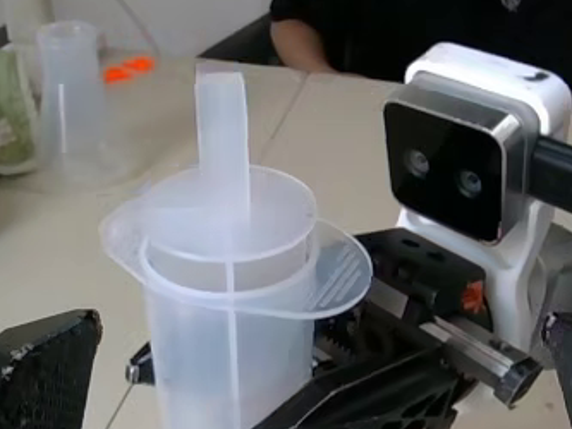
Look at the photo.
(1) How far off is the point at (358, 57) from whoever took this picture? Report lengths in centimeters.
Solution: 115.5
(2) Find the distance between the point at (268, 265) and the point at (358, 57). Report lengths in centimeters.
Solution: 106.2
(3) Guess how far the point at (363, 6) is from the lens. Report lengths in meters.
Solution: 1.082
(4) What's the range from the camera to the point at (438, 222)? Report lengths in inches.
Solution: 8.1
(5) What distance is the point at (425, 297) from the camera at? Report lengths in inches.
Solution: 7.6
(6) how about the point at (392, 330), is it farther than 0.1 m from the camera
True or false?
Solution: True
